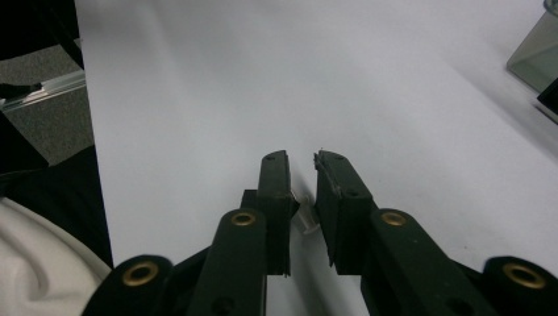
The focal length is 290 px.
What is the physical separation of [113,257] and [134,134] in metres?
0.059

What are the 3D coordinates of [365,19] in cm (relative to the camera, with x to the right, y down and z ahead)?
(5.2, -8.3, 17.1)

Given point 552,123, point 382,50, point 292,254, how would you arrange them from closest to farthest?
point 292,254
point 552,123
point 382,50

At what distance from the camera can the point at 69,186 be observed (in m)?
0.219

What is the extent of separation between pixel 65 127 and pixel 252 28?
0.940 m

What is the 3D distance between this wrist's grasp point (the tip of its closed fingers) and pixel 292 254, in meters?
0.030

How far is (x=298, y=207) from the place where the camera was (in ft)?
0.316

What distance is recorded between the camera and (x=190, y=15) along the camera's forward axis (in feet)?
0.610

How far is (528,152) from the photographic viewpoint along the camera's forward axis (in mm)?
120

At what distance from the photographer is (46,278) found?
0.517 feet

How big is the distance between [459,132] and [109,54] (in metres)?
0.196

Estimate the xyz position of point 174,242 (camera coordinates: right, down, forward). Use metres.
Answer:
(-0.041, 0.033, 0.111)

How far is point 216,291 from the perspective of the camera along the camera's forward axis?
0.046 meters

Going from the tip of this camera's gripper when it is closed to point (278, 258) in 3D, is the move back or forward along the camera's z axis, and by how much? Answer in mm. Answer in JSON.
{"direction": "back", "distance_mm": 42}

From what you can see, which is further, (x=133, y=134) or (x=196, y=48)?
(x=196, y=48)

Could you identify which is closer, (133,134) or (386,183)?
(386,183)

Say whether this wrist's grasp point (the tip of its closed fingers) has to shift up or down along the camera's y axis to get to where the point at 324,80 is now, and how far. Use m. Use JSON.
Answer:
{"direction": "up", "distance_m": 0.046}

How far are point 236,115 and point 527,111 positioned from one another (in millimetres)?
135

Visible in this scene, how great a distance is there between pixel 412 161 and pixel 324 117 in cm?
4.3

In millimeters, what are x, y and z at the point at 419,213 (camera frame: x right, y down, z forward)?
(54, 22, 110)

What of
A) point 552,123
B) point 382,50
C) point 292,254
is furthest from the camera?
point 382,50

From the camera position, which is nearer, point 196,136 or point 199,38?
point 196,136

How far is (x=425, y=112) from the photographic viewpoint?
0.133 m

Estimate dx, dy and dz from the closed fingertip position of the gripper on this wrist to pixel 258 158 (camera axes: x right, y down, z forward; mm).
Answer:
(-18, -6, 15)

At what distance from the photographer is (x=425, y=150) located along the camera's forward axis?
123mm

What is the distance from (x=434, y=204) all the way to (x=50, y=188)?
26.0 centimetres

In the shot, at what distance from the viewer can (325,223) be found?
0.269 ft
